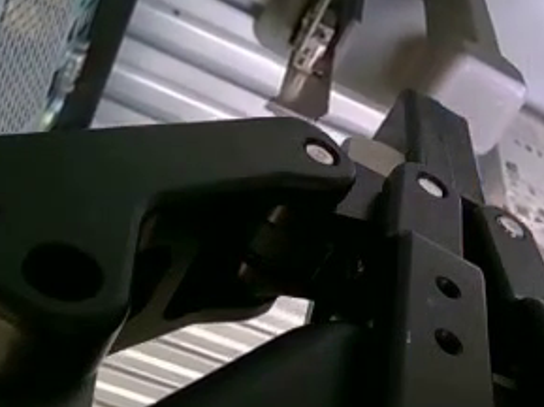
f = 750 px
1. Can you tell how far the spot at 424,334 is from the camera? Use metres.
0.079
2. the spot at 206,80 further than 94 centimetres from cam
No
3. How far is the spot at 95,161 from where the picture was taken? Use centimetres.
8.9
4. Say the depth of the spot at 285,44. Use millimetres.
372
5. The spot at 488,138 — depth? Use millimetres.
233
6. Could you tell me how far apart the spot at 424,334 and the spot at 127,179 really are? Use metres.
0.038
